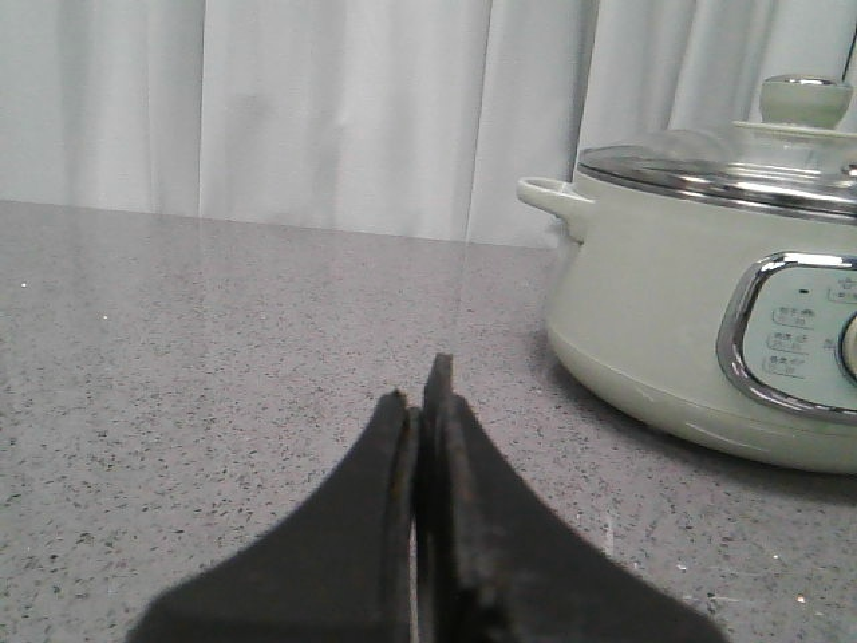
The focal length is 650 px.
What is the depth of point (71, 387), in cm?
35.4
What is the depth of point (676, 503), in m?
0.301
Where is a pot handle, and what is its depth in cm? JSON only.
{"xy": [552, 194], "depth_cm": 36.9}
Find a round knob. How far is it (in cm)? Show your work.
Pixel: (796, 99)
Edges: (803, 124), (808, 75)
Apparent span = sqrt((808 - 803)^2 + (124 - 75)^2) = 49 px
Actual span ≈ 2.6 cm
Depth = focal length * actual span / apparent span = 650 * 2.6 / 49 = 34.5 cm
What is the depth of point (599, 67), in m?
0.716
